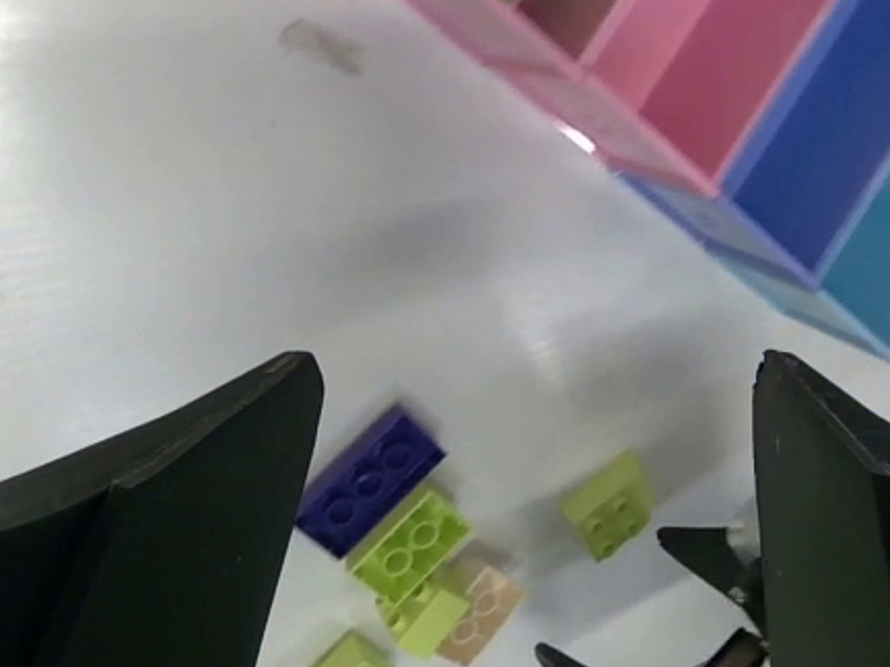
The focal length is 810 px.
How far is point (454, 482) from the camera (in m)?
0.37
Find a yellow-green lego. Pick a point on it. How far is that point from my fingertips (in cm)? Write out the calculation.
Where the fingertips would meet: pixel (506, 376), depth ≈ 14.9 cm
Yellow-green lego: pixel (610, 509), depth ≈ 39.6 cm
Forward = object depth − fingertip depth = 39.6 − 14.9 = 24.7 cm
Right of the fingertips ≈ 4.1 cm
Down from the fingertips ≈ 9.3 cm
Distance = √(forward² + right² + down²) = √(24.7² + 4.1² + 9.3²) = 26.7 cm
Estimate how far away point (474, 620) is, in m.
0.37
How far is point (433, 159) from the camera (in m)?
0.32
